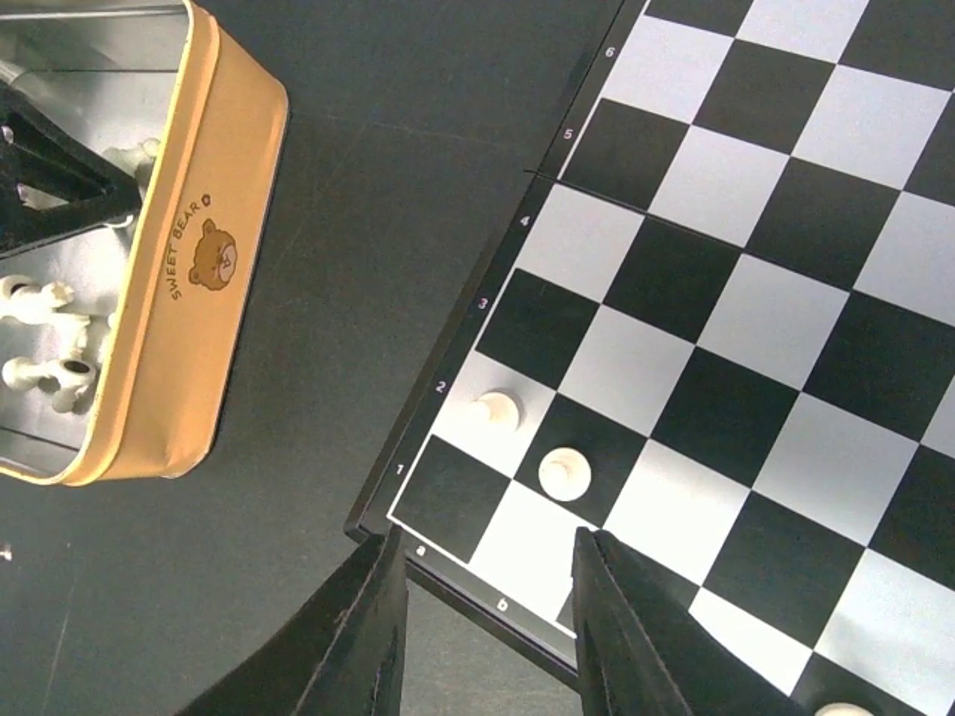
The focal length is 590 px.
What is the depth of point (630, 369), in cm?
18.1
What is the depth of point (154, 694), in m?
0.234
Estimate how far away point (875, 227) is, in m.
0.166
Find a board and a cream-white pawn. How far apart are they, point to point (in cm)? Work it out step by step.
Board: pixel (711, 305), depth ≈ 17.7 cm
Cream-white pawn: pixel (561, 473), depth ≈ 17.6 cm
Difference in the image plane ≈ 6.8 cm
Depth difference = 17.7 - 17.6 = 0.1 cm
Distance = sqrt(difference in the image plane^2 + depth difference^2) = sqrt(6.8^2 + 0.1^2) = 6.8 cm
